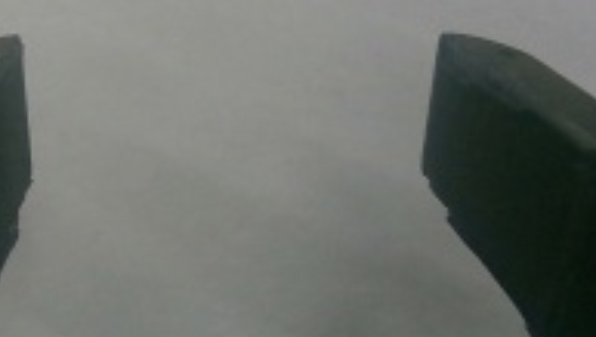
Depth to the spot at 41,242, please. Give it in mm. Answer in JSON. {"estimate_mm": 118}
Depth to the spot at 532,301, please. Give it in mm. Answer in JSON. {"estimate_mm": 86}
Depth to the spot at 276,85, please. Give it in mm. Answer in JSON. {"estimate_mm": 135}
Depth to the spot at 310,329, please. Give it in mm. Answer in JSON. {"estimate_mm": 118}
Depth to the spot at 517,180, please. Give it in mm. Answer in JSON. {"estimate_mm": 87}
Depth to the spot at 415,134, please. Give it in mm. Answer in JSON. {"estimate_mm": 134}
